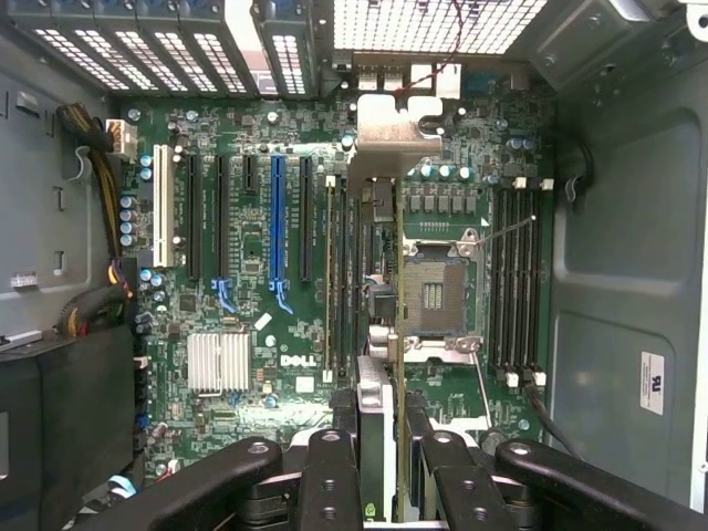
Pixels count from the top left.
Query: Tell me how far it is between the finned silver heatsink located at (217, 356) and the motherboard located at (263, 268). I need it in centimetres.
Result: 7.3 centimetres
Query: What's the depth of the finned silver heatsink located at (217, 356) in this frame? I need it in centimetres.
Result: 31.8 centimetres
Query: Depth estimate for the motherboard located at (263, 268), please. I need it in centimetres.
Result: 32.2 centimetres
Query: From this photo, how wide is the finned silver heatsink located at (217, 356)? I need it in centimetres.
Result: 4.4 centimetres
